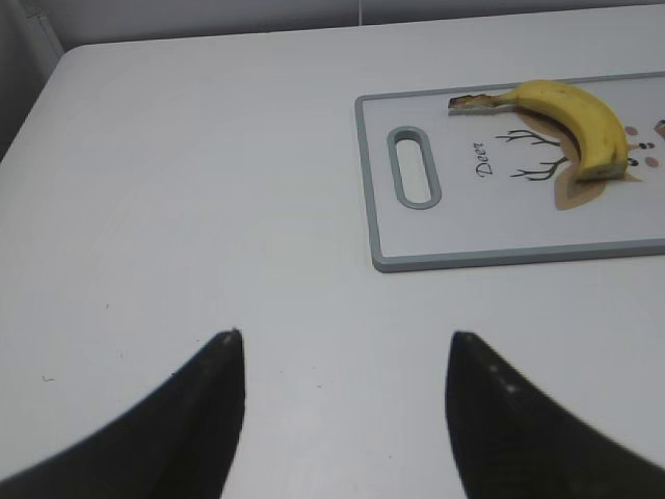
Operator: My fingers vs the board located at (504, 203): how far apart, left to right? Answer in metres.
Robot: right: 0.14 m
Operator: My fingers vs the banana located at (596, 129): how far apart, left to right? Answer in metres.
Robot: right: 0.22 m
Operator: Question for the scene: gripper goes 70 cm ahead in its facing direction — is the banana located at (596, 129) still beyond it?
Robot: no
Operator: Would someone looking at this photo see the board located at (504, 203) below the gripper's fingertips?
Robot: no
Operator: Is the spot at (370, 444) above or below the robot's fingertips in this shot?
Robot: below
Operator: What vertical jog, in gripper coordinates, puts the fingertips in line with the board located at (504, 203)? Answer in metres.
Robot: down: 0.06 m
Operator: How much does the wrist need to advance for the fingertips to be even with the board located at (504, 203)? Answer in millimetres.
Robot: approx. 322 mm
